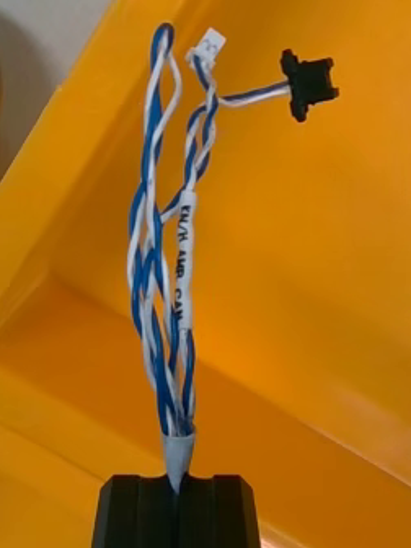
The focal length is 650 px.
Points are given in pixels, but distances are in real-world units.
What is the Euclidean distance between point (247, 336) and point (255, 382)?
roughly 20 millimetres
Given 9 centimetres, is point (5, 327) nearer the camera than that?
no
